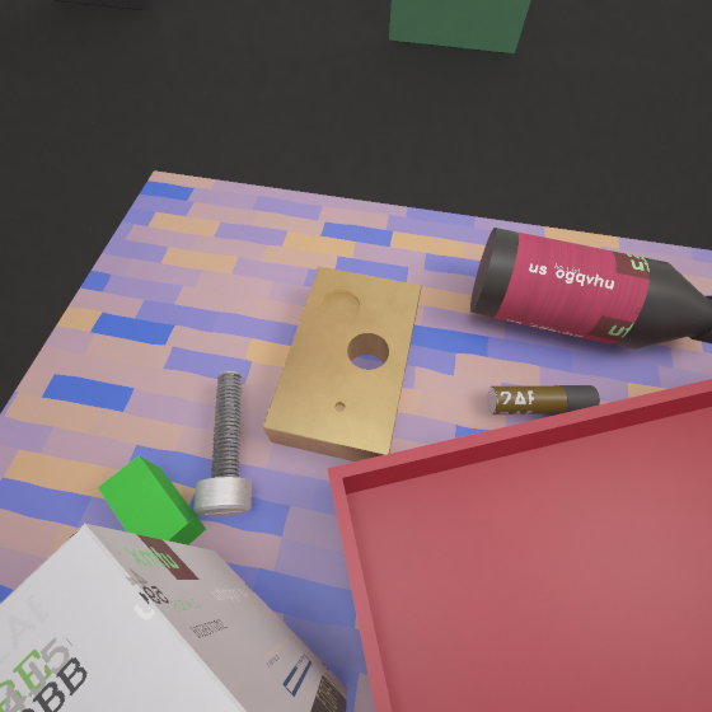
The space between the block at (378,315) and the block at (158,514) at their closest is 5.9 centimeters.
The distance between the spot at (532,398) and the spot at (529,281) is 7.3 centimeters.
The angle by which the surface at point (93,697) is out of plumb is 90 degrees.
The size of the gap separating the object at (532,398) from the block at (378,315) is 5.7 centimeters.
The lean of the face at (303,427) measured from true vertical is 90 degrees.
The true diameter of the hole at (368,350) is 2.7 centimeters.
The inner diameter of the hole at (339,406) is 0.6 centimeters.
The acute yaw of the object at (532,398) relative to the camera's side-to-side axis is 0 degrees.
